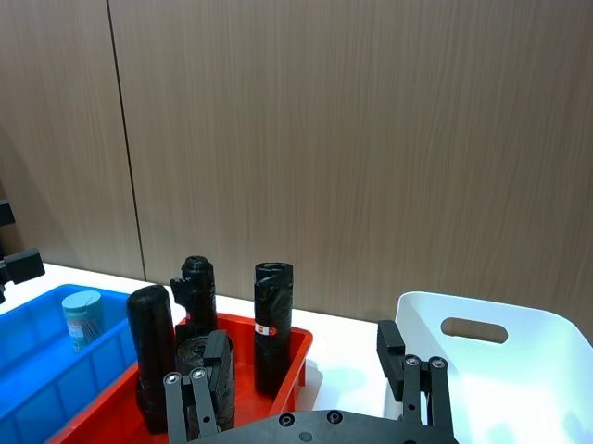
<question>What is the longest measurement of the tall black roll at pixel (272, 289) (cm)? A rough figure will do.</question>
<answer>16 centimetres, roughly.</answer>
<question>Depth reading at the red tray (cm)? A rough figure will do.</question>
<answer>I'd estimate 36 centimetres.</answer>
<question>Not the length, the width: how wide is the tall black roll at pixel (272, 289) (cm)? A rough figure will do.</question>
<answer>Something like 4 centimetres.</answer>
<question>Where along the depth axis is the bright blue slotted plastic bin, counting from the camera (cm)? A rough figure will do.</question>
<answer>It's about 38 centimetres away.</answer>
